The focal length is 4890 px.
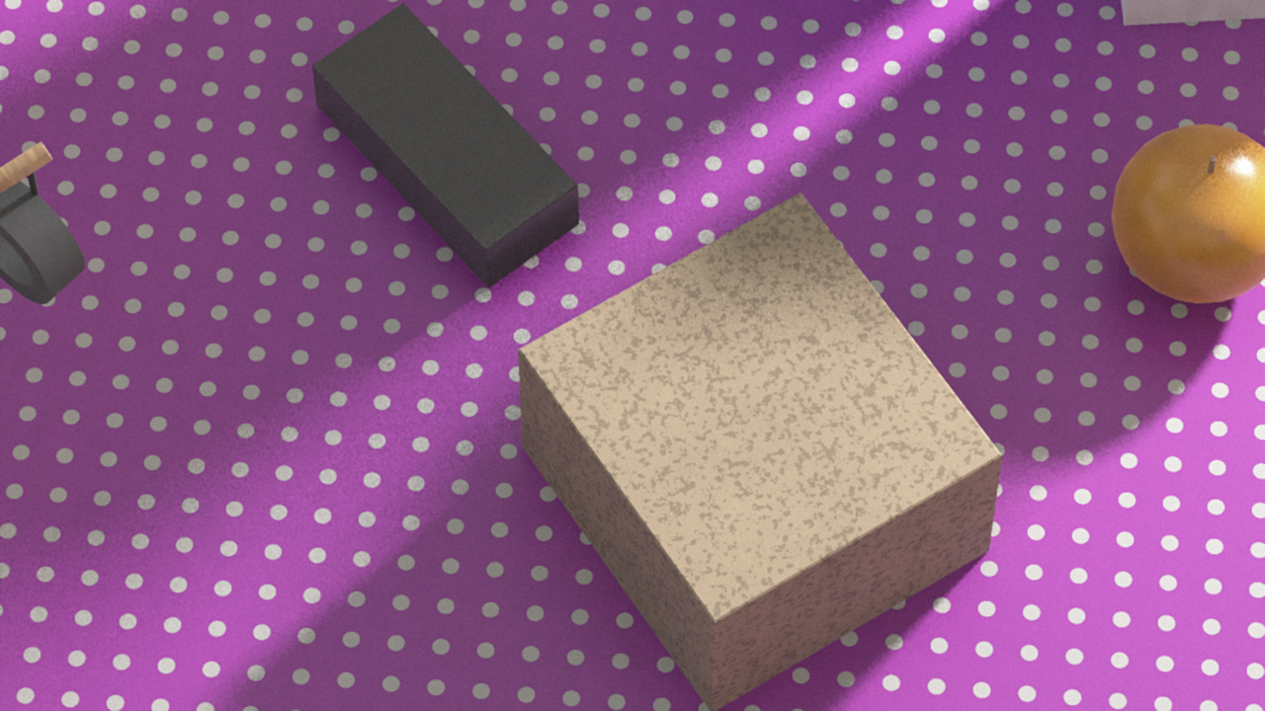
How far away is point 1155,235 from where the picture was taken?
6.602 ft

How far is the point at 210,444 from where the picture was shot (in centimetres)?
202.8

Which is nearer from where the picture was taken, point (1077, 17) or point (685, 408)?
point (685, 408)

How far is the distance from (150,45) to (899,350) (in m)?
0.38

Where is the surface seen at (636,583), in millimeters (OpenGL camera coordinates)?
(2, -92, -1970)

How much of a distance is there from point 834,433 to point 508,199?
19.8 cm

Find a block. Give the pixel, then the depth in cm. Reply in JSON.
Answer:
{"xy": [446, 145], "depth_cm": 205.9}

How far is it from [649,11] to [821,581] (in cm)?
32.3

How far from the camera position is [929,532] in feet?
6.39

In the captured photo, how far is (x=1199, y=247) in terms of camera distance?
6.584 feet

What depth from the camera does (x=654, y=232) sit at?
207.7 cm

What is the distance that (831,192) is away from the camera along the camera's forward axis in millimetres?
2086

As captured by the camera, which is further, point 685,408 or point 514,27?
point 514,27

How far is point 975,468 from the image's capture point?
6.319 ft

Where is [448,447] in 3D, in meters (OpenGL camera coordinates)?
(-0.076, -0.038, -2.027)

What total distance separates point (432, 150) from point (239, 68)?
0.364 ft

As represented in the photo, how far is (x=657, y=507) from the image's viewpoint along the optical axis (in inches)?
75.51
